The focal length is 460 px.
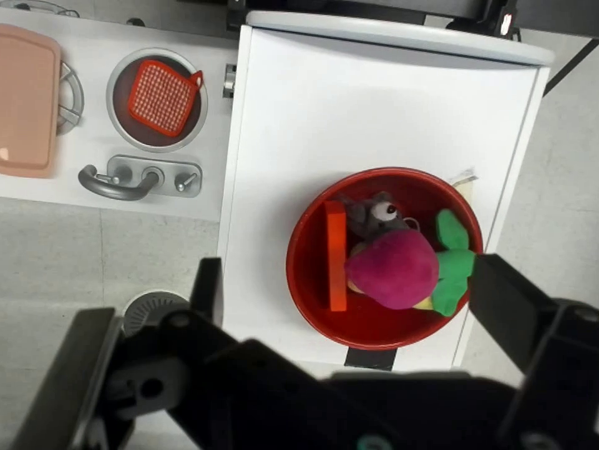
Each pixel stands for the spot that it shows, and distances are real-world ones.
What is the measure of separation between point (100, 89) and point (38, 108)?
100 mm

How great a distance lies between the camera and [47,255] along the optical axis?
1.281 meters

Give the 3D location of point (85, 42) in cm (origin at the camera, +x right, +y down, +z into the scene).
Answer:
(-33.7, -28.7, 69.9)

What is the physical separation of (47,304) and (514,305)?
1465mm

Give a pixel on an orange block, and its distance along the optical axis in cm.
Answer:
(337,257), 37.2 cm

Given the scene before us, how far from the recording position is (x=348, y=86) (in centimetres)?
38.6

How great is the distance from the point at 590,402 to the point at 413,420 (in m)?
0.030

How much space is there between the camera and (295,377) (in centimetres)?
8.7

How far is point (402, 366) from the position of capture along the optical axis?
0.469m

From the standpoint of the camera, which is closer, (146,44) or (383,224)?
(383,224)

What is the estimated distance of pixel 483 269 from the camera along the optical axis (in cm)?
15.8

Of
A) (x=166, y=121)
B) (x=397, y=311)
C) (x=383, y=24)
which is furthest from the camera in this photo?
(x=166, y=121)

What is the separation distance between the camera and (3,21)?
2.213 ft

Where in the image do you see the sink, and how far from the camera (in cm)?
[120,104], 74.4 cm

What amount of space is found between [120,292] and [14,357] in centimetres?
42.0

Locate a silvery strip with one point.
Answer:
[96, 374]

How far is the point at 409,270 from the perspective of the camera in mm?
336

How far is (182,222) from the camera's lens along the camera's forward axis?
50.45 inches

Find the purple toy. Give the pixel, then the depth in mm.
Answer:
[395, 268], 335 mm

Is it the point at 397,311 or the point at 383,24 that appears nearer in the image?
the point at 383,24

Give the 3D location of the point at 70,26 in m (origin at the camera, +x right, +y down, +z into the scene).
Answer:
(-0.357, -0.309, 0.689)

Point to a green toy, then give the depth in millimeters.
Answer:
(452,272), 372 millimeters

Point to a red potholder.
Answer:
(163, 99)
